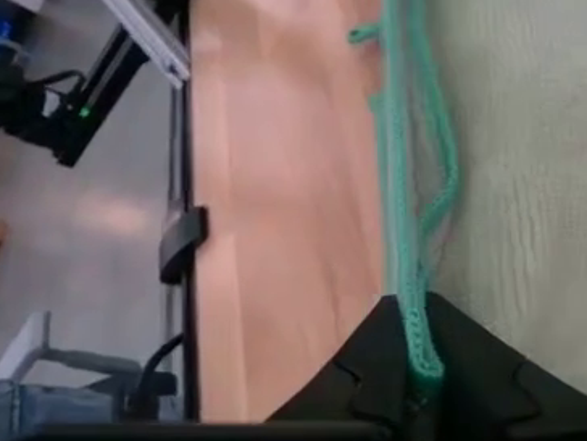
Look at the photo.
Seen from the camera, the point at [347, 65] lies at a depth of 0.261 m.
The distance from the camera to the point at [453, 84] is 0.195 m.
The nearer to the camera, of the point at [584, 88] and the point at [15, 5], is the point at [584, 88].
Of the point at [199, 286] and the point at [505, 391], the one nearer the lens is the point at [505, 391].
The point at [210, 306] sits 0.309 m from the camera.
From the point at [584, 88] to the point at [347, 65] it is 0.131 m.
